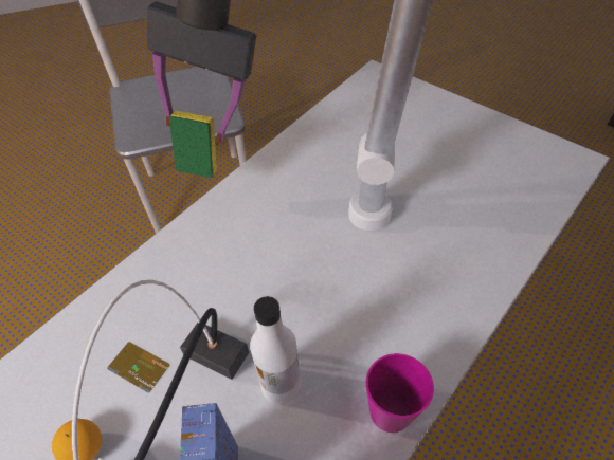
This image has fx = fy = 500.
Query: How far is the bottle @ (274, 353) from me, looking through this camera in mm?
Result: 602 millimetres
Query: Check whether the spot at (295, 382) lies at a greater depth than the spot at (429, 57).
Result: no
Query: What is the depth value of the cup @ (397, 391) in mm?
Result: 715 millimetres
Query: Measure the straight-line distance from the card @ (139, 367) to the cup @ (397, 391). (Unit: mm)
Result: 399 millimetres
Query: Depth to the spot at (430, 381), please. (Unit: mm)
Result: 630 millimetres
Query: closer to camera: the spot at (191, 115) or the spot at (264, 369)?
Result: the spot at (264, 369)
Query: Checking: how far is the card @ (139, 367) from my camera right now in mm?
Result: 761 millimetres
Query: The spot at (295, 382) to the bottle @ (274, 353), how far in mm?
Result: 111 millimetres
